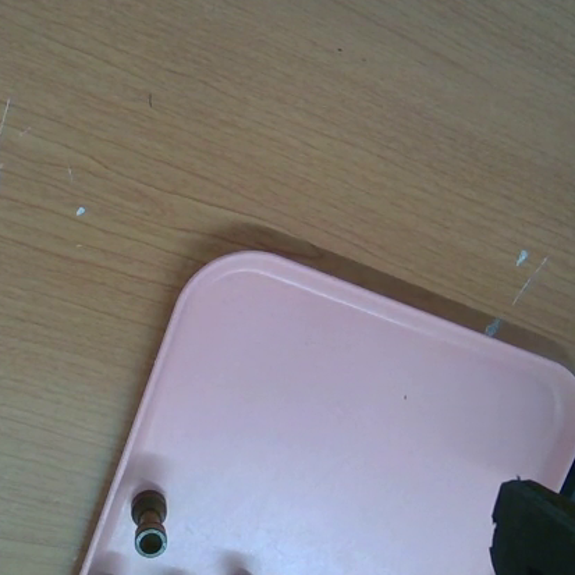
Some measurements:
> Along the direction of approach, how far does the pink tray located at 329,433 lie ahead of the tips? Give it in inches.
Approx. 6 in.
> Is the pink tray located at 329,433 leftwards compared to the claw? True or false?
false
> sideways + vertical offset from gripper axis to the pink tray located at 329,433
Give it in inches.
Right: 2 in; down: 4 in.
